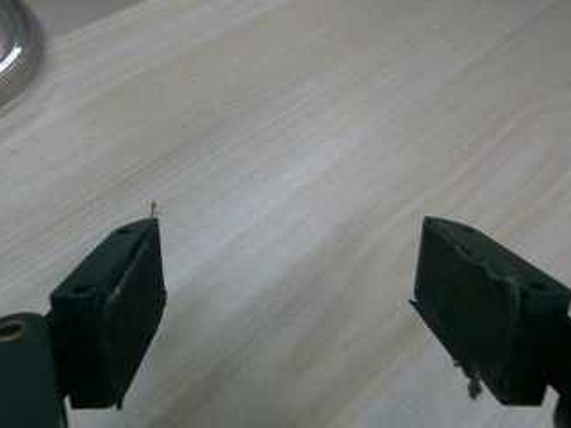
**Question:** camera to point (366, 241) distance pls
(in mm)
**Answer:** 137

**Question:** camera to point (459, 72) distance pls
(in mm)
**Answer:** 183

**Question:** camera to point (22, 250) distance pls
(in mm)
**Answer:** 117

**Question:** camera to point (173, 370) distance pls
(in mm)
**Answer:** 109

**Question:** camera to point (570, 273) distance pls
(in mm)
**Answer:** 144

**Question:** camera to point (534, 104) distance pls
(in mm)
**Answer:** 181

